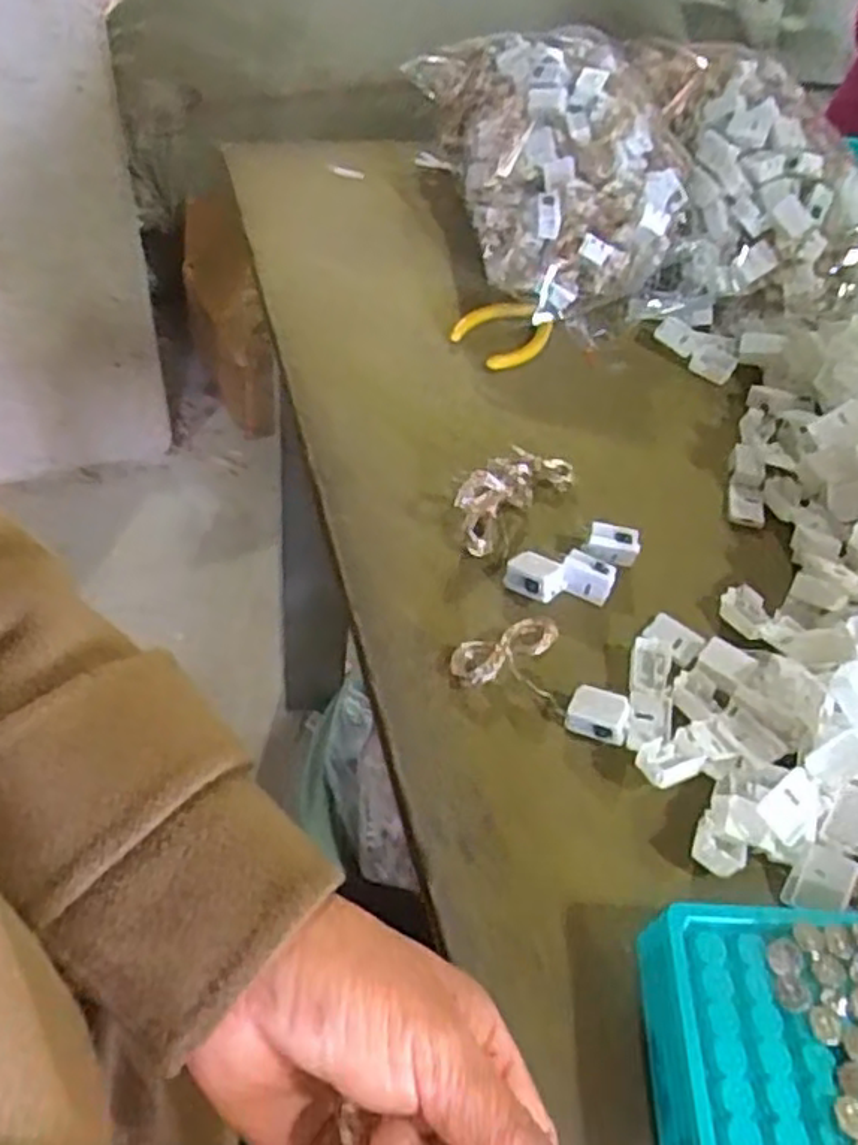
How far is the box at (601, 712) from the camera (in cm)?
38.7
